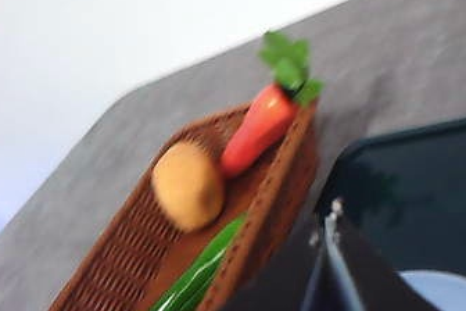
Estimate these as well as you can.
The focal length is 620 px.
1. Do the fingers need to come up or go down in the wrist cam's view to aim at the pepper at <178, 303>?
That's a move down.
2. How far in the gripper's pointing direction does the pepper at <178, 303> lie beyond the fingertips?
I'd say 27.3 cm.
3. Compared with the jaws, is the pepper at <178, 303> on the left or the right?
left
